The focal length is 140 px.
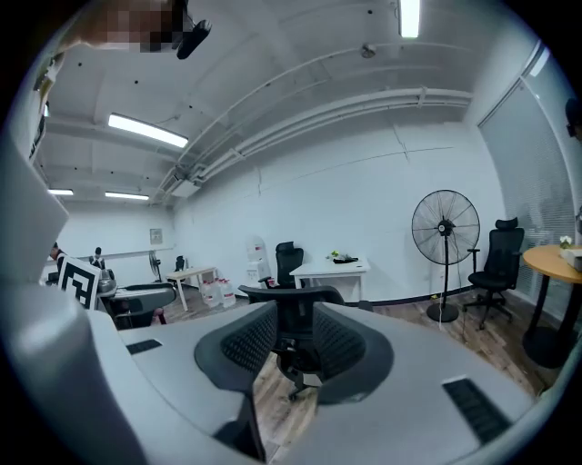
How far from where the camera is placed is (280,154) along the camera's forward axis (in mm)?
2709

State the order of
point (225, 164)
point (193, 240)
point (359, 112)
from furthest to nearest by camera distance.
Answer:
point (193, 240) → point (225, 164) → point (359, 112)

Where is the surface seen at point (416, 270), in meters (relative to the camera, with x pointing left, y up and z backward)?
(-1.933, -0.566, -1.673)

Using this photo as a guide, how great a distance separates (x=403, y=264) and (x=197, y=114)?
4724 mm

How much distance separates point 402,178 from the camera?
1.766m

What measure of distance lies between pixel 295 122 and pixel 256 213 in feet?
6.098

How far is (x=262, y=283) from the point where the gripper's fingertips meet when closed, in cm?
262.7

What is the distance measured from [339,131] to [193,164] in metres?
3.547

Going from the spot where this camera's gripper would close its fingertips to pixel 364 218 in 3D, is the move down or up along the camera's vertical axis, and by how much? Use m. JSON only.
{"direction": "up", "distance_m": 0.280}

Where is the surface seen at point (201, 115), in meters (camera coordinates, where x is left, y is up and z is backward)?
(1.873, 2.495, -2.170)

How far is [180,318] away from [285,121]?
14.046ft

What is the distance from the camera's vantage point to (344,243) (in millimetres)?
2153

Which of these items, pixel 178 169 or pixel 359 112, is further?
pixel 178 169

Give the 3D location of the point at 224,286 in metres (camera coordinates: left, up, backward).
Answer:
(1.521, -1.245, -2.993)

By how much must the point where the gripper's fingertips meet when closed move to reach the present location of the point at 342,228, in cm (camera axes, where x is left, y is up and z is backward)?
(-84.7, 12.7, -206.4)

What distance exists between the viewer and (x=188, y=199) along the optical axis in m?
4.326

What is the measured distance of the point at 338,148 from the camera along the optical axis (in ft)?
7.232

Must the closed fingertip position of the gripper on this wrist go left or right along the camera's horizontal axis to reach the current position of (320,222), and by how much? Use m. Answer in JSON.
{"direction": "right", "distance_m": 0.522}

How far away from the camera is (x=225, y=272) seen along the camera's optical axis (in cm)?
339.3

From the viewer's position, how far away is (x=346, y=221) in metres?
2.148

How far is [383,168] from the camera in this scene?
1.891 metres

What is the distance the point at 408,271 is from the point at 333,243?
1.278 m

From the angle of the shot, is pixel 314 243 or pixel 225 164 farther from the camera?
pixel 225 164

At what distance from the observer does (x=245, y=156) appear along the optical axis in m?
2.554

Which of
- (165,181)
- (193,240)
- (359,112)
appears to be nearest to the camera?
(359,112)

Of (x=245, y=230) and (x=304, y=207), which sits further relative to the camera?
(x=245, y=230)

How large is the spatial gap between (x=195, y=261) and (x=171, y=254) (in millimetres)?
1973
